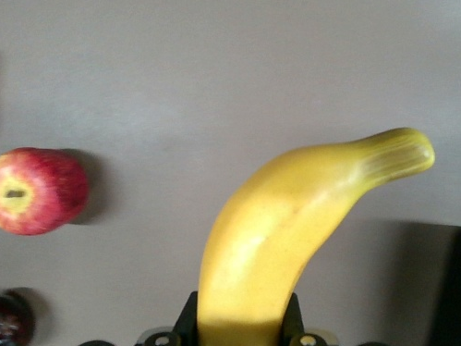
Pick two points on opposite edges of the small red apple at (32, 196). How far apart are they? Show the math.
Actual size ≈ 6.6 cm
Endpoints: (32, 148), (32, 234)
Size in the image = 234 − 148 = 86 px
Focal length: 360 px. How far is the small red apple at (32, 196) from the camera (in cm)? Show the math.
Depth = focal length × actual size ÷ size in the image = 360 × 6.6 ÷ 86 = 27.6 cm
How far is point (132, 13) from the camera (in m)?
0.307
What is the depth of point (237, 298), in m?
0.124
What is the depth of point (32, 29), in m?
0.306
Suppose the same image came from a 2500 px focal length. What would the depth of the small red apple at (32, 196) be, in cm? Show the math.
Depth = focal length × actual size ÷ size in the image = 2500 × 6.6 ÷ 86 = 191.9 cm
